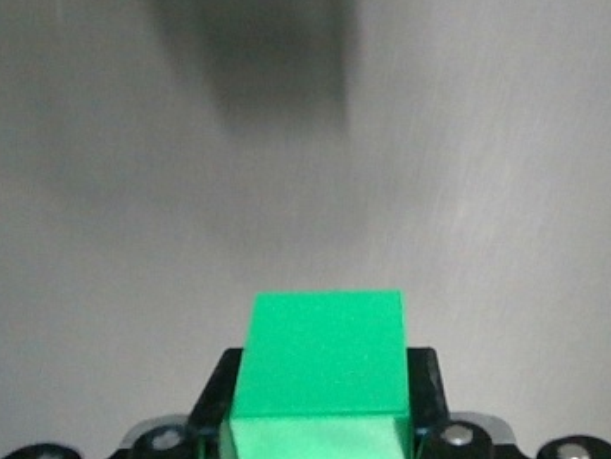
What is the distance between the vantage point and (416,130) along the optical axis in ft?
0.636

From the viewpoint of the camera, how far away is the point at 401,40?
6.89 inches

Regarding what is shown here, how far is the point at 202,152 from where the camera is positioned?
204 millimetres

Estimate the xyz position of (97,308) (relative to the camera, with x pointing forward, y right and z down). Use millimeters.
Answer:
(254, -74, 28)

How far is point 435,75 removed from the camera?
181 mm

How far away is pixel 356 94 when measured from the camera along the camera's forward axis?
0.187 meters

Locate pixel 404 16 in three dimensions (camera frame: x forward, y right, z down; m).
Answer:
(0.170, 0.026, -0.056)

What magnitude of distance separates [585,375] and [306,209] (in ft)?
0.468

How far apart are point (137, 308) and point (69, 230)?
0.134ft

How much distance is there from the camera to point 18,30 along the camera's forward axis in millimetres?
180

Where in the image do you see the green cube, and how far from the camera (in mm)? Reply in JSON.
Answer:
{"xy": [323, 397], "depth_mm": 134}

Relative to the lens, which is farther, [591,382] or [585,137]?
[591,382]

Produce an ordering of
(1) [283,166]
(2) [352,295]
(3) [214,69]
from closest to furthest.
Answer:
(2) [352,295], (3) [214,69], (1) [283,166]

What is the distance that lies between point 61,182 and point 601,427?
245mm

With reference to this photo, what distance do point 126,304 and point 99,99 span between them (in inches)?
3.40

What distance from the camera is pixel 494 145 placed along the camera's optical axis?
19.6cm

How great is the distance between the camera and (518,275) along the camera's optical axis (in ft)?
0.765

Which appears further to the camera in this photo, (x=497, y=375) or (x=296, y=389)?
(x=497, y=375)
